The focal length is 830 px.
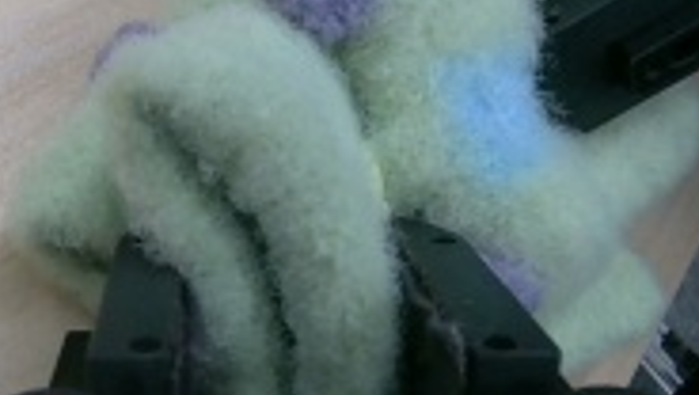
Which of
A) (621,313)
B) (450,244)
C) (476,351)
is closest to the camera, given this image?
(476,351)

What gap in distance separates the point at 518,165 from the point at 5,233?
0.215 feet

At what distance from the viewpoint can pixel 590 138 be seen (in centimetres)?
12.4

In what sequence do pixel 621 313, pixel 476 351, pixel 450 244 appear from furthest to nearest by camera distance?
pixel 621 313, pixel 450 244, pixel 476 351

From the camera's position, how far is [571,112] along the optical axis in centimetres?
11.8

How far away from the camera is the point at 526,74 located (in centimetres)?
10.4

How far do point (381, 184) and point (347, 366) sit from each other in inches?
0.88

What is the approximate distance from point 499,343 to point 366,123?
0.039 m

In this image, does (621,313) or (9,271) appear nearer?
(9,271)

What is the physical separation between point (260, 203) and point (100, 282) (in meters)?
0.025

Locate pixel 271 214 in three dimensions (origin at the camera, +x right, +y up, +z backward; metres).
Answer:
(-0.008, -0.002, -0.084)

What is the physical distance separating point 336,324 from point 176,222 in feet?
0.064

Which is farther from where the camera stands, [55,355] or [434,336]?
[55,355]

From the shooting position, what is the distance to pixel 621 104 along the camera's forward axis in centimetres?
12.1

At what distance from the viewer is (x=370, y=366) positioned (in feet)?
0.284

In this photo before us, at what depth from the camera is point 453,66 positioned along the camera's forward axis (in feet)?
0.363

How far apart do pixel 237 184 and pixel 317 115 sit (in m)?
0.011

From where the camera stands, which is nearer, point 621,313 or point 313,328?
point 313,328

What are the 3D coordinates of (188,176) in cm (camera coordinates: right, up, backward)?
(-1.7, 0.2, -8.5)

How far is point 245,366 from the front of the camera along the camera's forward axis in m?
0.087

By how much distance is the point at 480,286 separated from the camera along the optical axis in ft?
0.273

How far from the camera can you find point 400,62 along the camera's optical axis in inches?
4.41

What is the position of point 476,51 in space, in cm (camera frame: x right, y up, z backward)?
(1.6, 1.9, -11.2)
